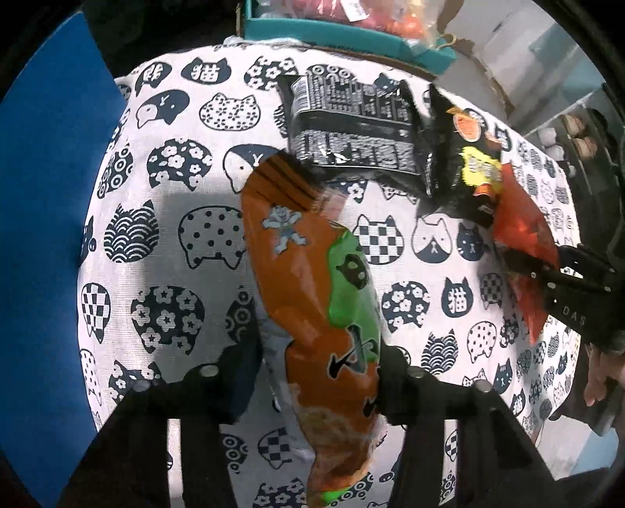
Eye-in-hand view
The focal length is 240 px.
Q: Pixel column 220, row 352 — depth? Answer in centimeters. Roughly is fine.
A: 12 centimeters
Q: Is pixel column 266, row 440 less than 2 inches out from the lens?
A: no
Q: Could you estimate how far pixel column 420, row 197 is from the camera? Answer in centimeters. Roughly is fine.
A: 16 centimeters
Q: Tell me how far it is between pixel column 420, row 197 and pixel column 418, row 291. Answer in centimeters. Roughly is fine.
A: 7 centimeters
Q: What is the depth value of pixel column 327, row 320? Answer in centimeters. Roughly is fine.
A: 8 centimeters
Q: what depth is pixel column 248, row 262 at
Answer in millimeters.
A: 128 millimeters
